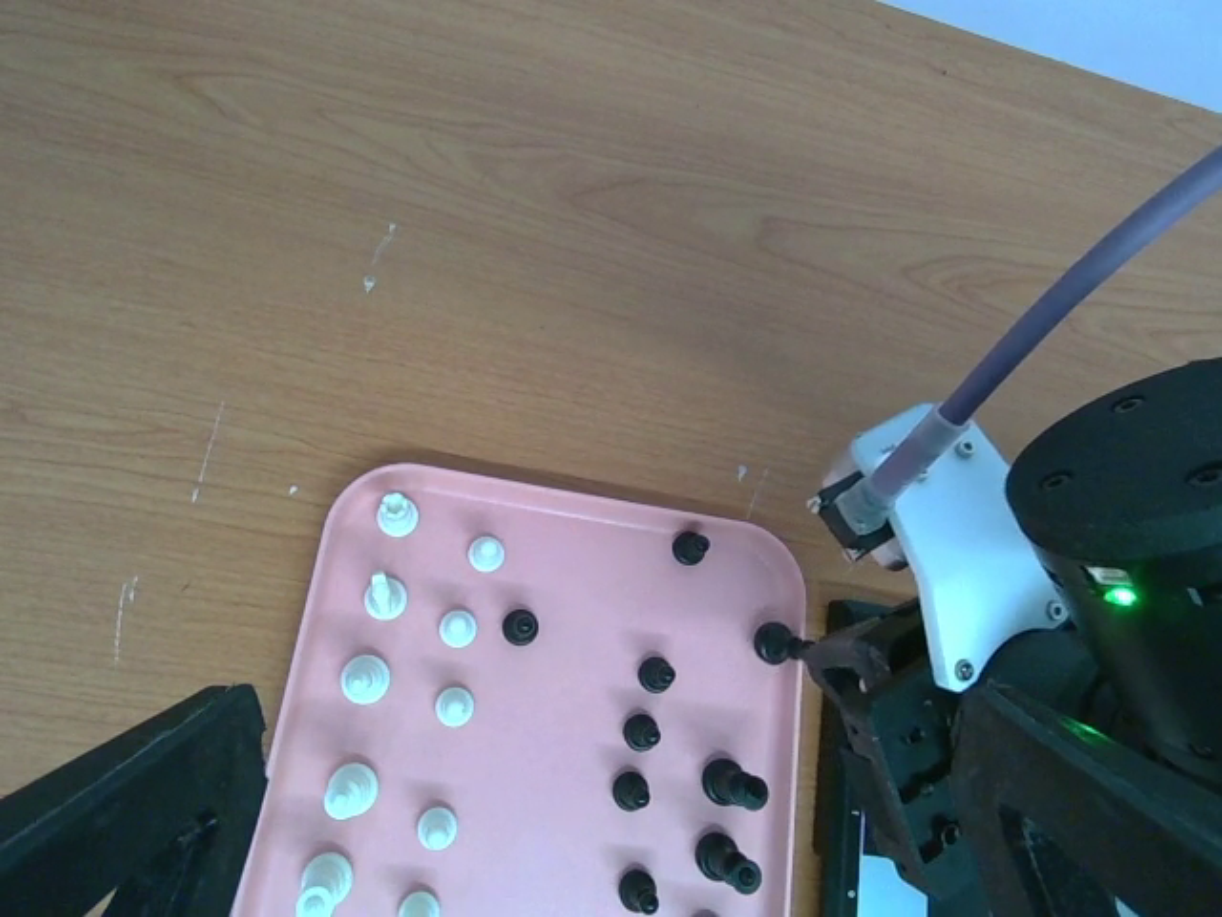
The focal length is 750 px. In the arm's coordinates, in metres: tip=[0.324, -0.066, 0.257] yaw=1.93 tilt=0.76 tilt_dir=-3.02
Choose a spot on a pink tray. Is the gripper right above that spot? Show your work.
Pink tray: at (545, 845)
Where the gripper would land: (487, 702)
Offset right in the image: about 0.025 m
Offset up in the image: about -0.058 m
Image right, in the arm's axes = (cos(yaw), sin(yaw)) = (cos(1.93), sin(1.93)) = (-0.352, 0.936)
Image up, in the arm's axes = (-sin(yaw), cos(yaw)) = (-0.936, -0.352)
Move = offset right * image right + offset up * image up = 0.025 * (-0.352, 0.936) + (-0.058) * (-0.936, -0.352) = (0.045, 0.044) m
New position = tip + move = (0.324, -0.066) + (0.045, 0.044) = (0.369, -0.022) m
Length of the move = sqrt(0.045^2 + 0.044^2) = 0.063 m
Lined up (within 0.02 m)? 0.063 >= 0.02, so no
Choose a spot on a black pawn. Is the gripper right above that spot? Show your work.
Black pawn: at (728, 784)
Where the gripper would land: (487, 702)
Offset right in the image: about 0.100 m
Offset up in the image: about -0.033 m
Image right, in the arm's axes = (cos(yaw), sin(yaw)) = (cos(1.93), sin(1.93)) = (-0.352, 0.936)
Image up, in the arm's axes = (-sin(yaw), cos(yaw)) = (-0.936, -0.352)
Move = offset right * image right + offset up * image up = 0.100 * (-0.352, 0.936) + (-0.033) * (-0.936, -0.352) = (-0.004, 0.105) m
New position = tip + move = (0.324, -0.066) + (-0.004, 0.105) = (0.320, 0.039) m
Length of the move = sqrt((-0.004)^2 + 0.105^2) = 0.105 m
Lined up (within 0.02 m)? 0.105 >= 0.02, so no
